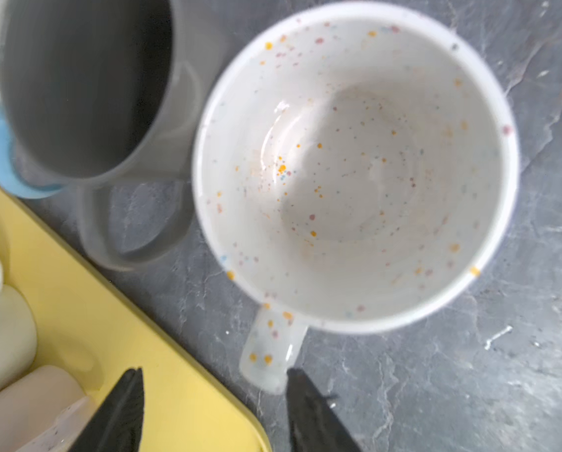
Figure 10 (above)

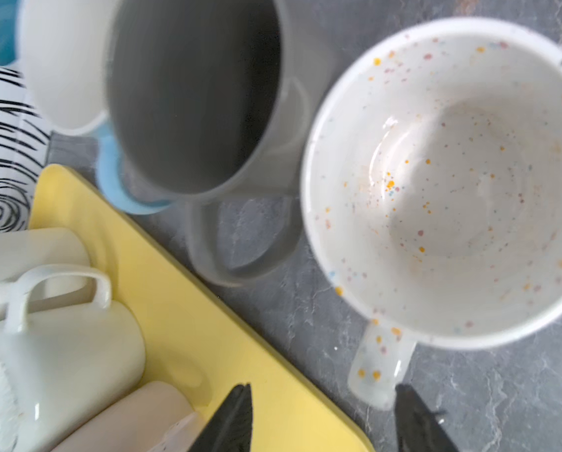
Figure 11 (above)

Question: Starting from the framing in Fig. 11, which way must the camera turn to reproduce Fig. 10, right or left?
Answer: right

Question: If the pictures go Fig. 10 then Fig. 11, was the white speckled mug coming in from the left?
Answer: yes

